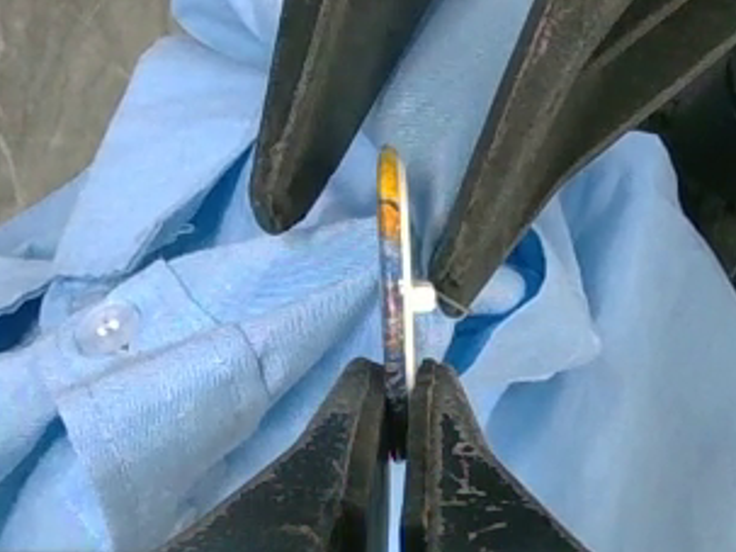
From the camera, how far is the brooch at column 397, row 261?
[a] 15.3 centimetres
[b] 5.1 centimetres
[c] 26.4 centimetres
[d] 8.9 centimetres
[a]
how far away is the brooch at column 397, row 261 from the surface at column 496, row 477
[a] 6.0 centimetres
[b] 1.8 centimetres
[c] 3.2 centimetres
[a]
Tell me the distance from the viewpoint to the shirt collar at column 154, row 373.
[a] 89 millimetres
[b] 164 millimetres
[b]
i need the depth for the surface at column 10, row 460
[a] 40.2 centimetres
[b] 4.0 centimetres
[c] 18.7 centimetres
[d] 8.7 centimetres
[c]
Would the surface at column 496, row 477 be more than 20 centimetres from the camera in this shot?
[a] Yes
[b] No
[b]
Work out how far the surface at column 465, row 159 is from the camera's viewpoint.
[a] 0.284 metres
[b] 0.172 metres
[b]
